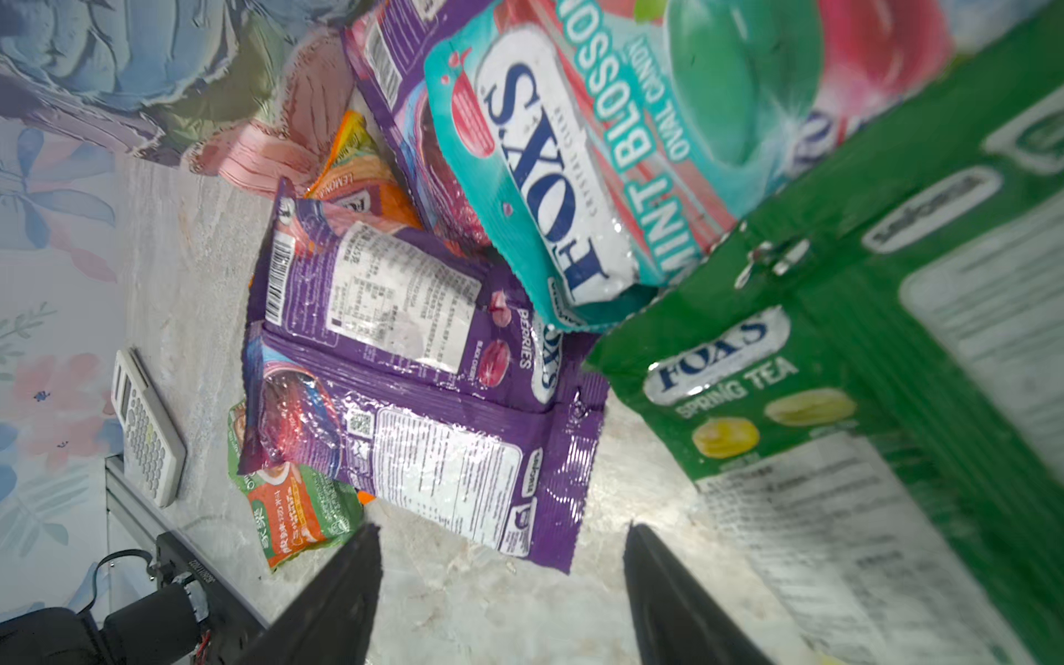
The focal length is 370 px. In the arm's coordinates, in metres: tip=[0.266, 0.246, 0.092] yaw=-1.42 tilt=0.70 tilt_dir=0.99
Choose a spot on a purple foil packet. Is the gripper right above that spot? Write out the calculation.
Purple foil packet: at (438, 449)
Going straight down, the gripper lands at: (592, 456)
Offset right in the picture ≈ -0.054 m
Offset up in the picture ≈ 0.004 m
Picture right, in the arm's axes = (cos(yaw), sin(yaw)) = (cos(-1.42), sin(-1.42)) = (0.150, -0.989)
Picture up, in the arm's axes = (-sin(yaw), cos(yaw)) = (0.989, 0.150)
Move = offset right × picture right + offset up × picture up = -0.054 × (0.150, -0.989) + 0.004 × (0.989, 0.150) = (-0.004, 0.054) m
New position = tip + move = (0.266, 0.246) + (-0.004, 0.054) = (0.262, 0.300) m
Distance to move = √((-0.004)² + 0.054²) = 0.054 m
Lined up (within 0.02 m)? 0.054 ≥ 0.02, so no
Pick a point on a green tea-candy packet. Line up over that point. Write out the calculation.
Green tea-candy packet: at (807, 374)
Going straight down, the gripper lands at: (592, 456)
Offset right in the picture ≈ 0.066 m
Offset up in the picture ≈ 0.041 m
Picture right, in the arm's axes = (cos(yaw), sin(yaw)) = (cos(-1.42), sin(-1.42)) = (0.150, -0.989)
Picture up, in the arm's axes = (-sin(yaw), cos(yaw)) = (0.989, 0.150)
Move = offset right × picture right + offset up × picture up = 0.066 × (0.150, -0.989) + 0.041 × (0.989, 0.150) = (0.050, -0.059) m
New position = tip + move = (0.266, 0.246) + (0.050, -0.059) = (0.316, 0.187) m
Distance to move = √(0.050² + (-0.059)²) = 0.077 m
Lined up before the move (within 0.02 m)? 0.077 ≥ 0.02, so no
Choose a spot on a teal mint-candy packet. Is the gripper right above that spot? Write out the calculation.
Teal mint-candy packet: at (553, 172)
Going straight down, the gripper lands at: (592, 456)
Offset right in the picture ≈ 0.000 m
Offset up in the picture ≈ 0.099 m
Picture right, in the arm's axes = (cos(yaw), sin(yaw)) = (cos(-1.42), sin(-1.42)) = (0.150, -0.989)
Picture up, in the arm's axes = (-sin(yaw), cos(yaw)) = (0.989, 0.150)
Move = offset right × picture right + offset up × picture up = 0.000 × (0.150, -0.989) + 0.099 × (0.989, 0.150) = (0.098, 0.015) m
New position = tip + move = (0.266, 0.246) + (0.098, 0.015) = (0.364, 0.261) m
Distance to move = √(0.098² + 0.015²) = 0.099 m
Lined up (within 0.02 m)? 0.099 ≥ 0.02, so no
